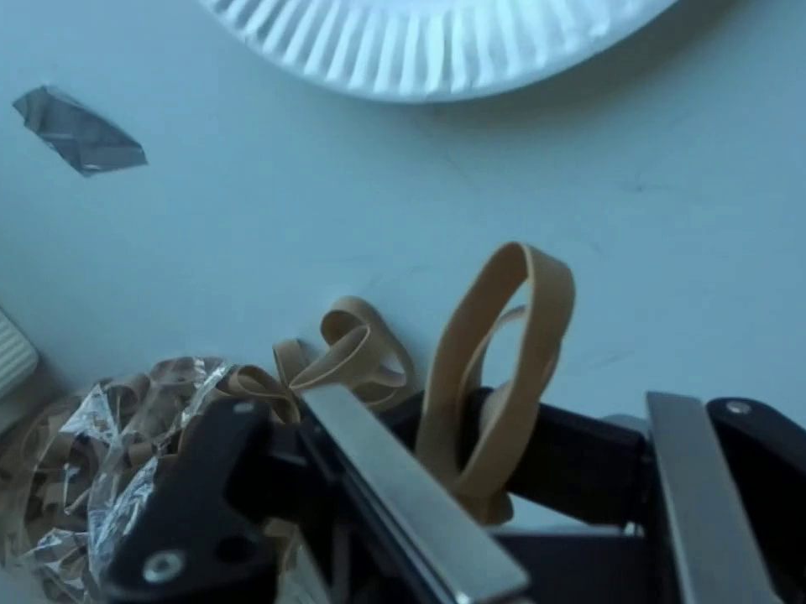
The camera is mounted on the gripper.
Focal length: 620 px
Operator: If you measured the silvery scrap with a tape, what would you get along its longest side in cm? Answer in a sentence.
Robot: My estimate is 6.2 cm.
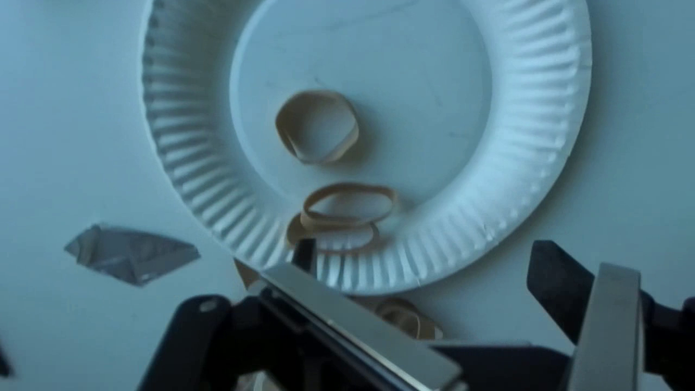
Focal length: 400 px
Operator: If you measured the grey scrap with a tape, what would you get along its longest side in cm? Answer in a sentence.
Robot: My estimate is 6.7 cm.
